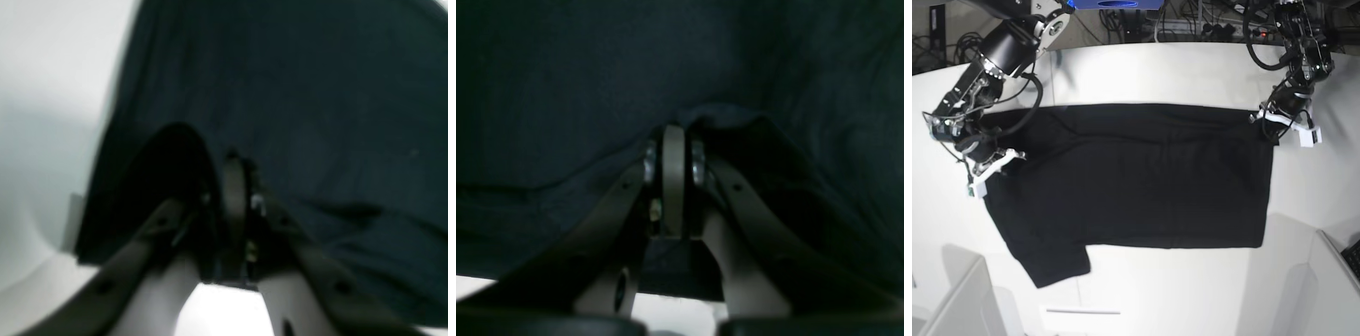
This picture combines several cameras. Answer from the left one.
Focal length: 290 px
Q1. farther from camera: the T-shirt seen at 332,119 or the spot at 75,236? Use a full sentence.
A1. Between the spot at 75,236 and the T-shirt seen at 332,119, the one that lies farther from the camera is the T-shirt seen at 332,119.

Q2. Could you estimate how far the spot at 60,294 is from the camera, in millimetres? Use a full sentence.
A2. The spot at 60,294 sits 143 mm from the camera.

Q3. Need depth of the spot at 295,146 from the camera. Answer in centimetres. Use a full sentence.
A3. From the lens, the spot at 295,146 is about 20.4 cm away.

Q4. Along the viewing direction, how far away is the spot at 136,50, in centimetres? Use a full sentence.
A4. The z-distance from the camera to the spot at 136,50 is 17.1 cm.

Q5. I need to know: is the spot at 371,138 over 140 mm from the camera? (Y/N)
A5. Y

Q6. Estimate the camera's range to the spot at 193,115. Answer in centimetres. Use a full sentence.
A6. The spot at 193,115 is at a depth of 17.2 cm.

